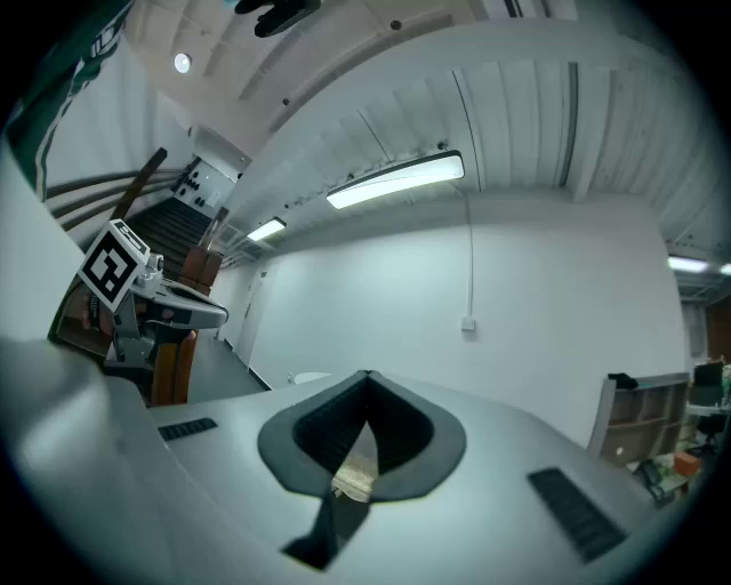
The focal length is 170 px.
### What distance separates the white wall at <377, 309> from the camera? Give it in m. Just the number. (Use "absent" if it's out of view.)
1.45

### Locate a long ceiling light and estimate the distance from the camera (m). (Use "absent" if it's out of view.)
<394, 181>, 1.10 metres

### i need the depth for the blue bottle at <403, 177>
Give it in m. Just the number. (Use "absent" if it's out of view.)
absent

